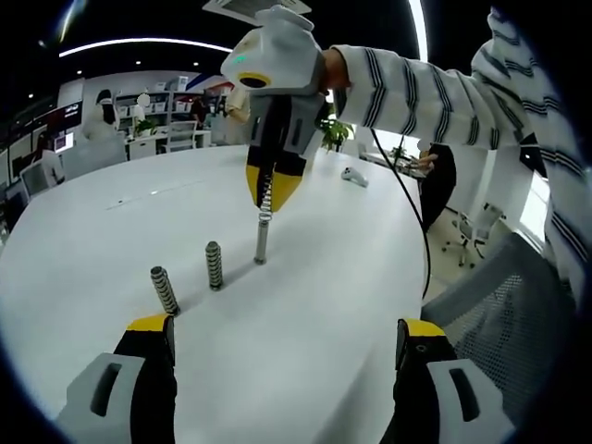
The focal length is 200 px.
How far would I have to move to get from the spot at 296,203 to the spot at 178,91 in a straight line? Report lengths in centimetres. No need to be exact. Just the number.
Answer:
650
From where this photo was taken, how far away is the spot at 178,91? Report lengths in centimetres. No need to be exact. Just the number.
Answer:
405
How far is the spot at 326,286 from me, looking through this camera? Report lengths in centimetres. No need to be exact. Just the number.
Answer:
24
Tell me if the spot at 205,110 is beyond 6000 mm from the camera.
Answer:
no
